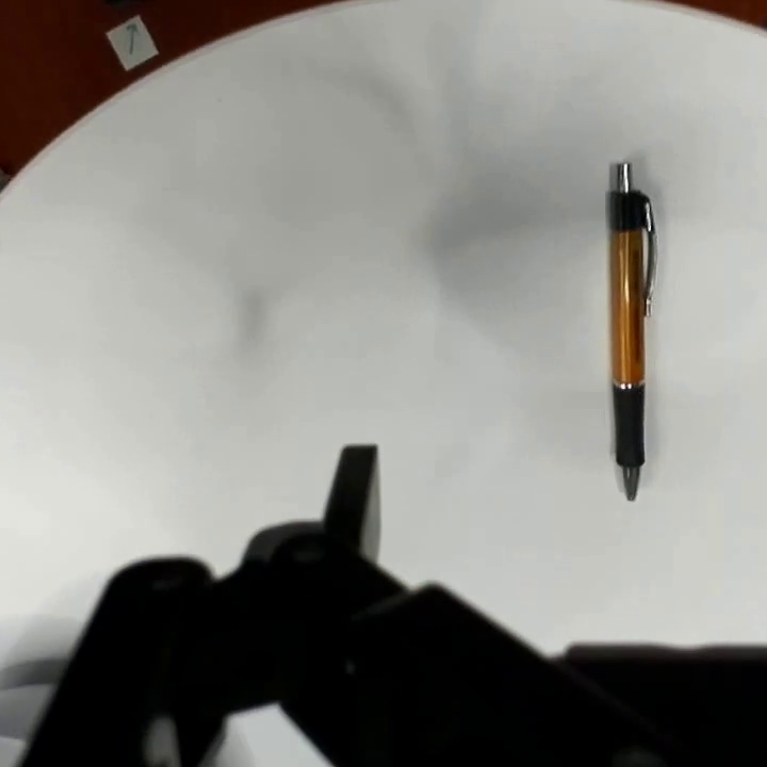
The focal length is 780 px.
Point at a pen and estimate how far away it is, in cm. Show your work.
Pixel: (629, 309)
Opposite edges: (630, 163), (637, 490)
Size in pixels = √((637 − 630)² + (490 − 163)²) = 327 px
Physical size ≈ 13.7 cm
Distance from the camera = focal length × physical size ÷ size in pixels = 780 × 13.7 ÷ 327 = 32.7 cm
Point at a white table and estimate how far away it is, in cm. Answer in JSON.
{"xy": [114, 363], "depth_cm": 33.8}
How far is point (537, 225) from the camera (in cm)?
31.8
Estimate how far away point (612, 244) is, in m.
0.321
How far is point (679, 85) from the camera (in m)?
0.301
